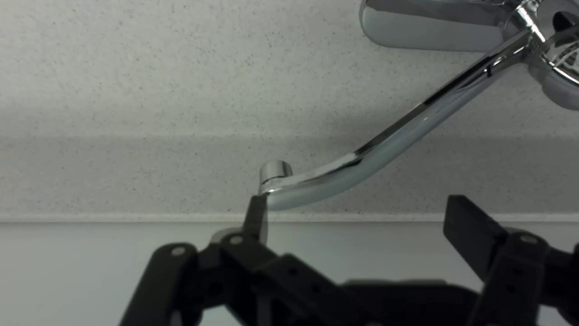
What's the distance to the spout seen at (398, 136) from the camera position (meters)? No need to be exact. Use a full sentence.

Along the camera's viewing axis, the spout seen at (398, 136) is 0.20 meters out.

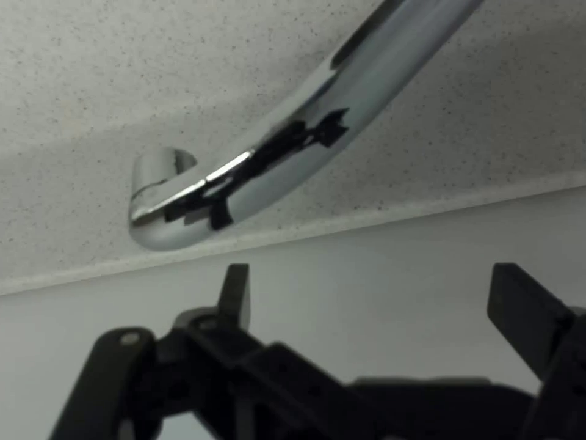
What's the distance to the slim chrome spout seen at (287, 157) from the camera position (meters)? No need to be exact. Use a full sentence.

Along the camera's viewing axis, the slim chrome spout seen at (287, 157) is 0.12 meters out.

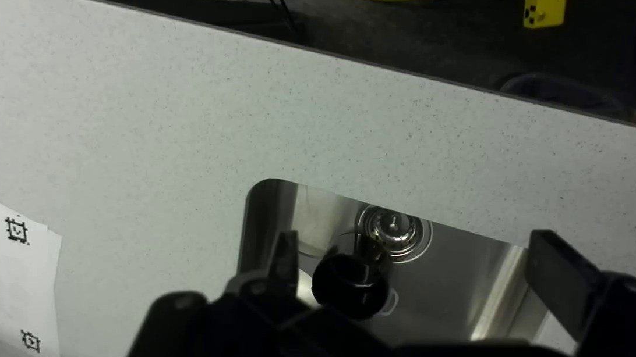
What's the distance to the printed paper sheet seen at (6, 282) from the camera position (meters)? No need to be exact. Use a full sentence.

Along the camera's viewing axis, the printed paper sheet seen at (6, 282) is 0.71 meters out.

